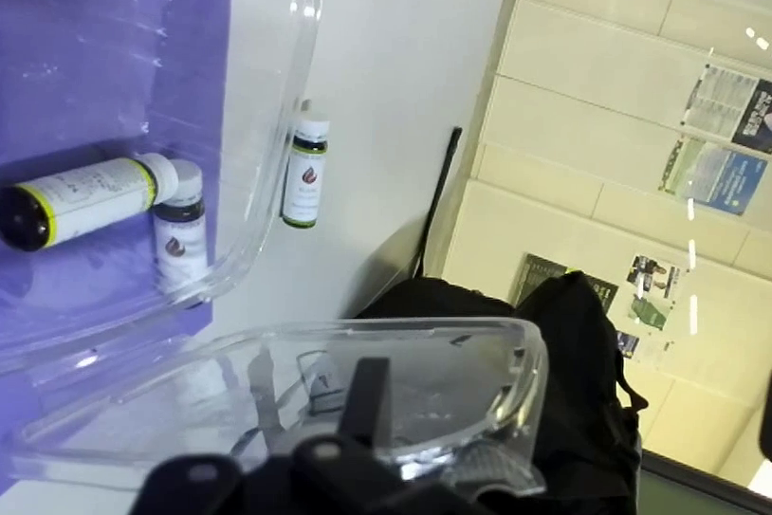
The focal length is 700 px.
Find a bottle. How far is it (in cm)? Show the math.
Location: (45, 211)
Edge pixels: (76, 169), (92, 231)
Size in the image = √((92 − 76)² + (231 − 169)²) = 64 px
Physical size ≈ 2.4 cm
Depth = focal length × physical size / size in the image = 700 × 2.4 / 64 = 26.2 cm
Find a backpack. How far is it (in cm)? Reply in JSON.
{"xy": [588, 450], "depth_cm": 71.7}
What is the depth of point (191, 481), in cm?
10.4
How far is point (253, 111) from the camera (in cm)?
40.5
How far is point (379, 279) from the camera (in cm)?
84.6
